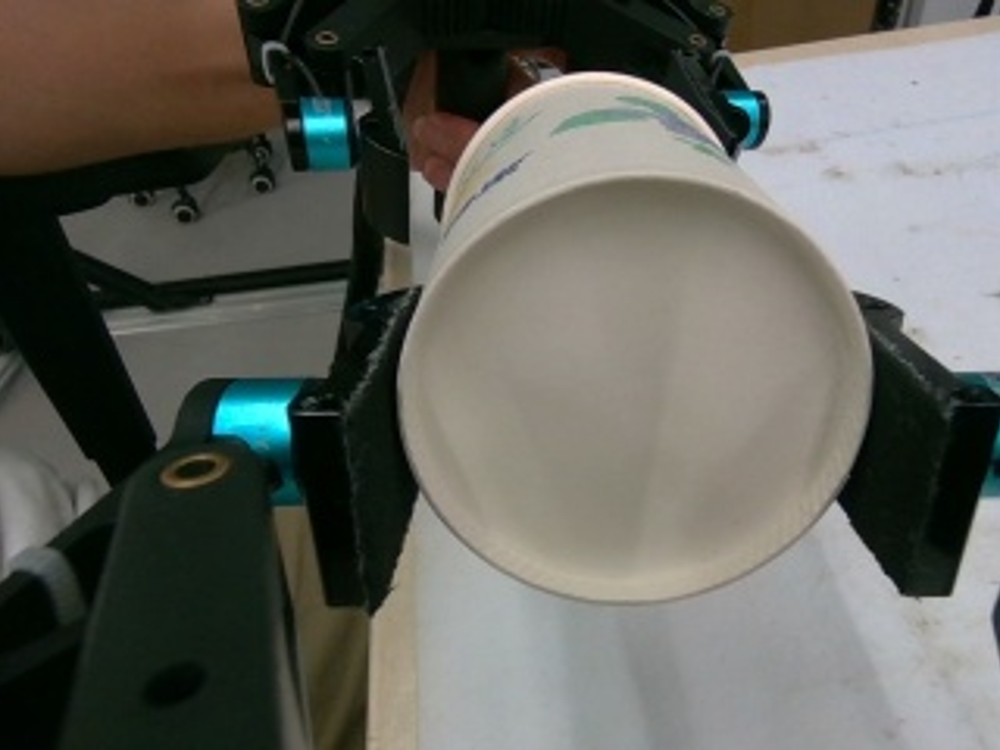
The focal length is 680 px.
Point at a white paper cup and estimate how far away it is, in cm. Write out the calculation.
Location: (632, 382)
Opposite edges: (437, 514), (774, 211)
Span in pixels = √((774 − 437)² + (514 − 211)²) = 453 px
Actual span ≈ 5.3 cm
Depth = focal length × actual span ÷ span in pixels = 680 × 5.3 ÷ 453 = 8.0 cm
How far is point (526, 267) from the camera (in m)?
0.07
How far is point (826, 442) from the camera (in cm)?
8.3
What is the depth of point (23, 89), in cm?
28.3
